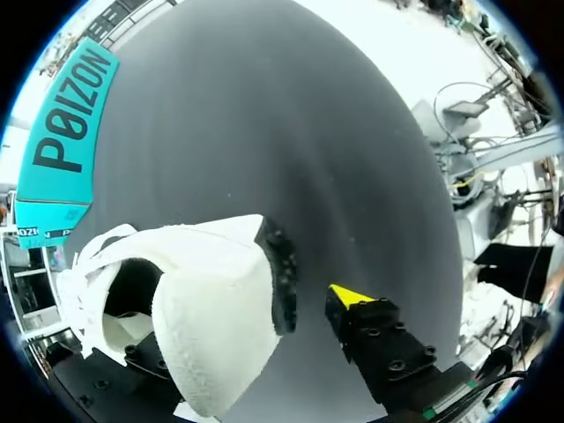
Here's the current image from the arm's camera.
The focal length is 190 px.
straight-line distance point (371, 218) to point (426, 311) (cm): 11.5
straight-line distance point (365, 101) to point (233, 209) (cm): 14.9
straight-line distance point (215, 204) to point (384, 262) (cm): 14.3
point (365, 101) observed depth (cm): 13.2
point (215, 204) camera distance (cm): 14.4
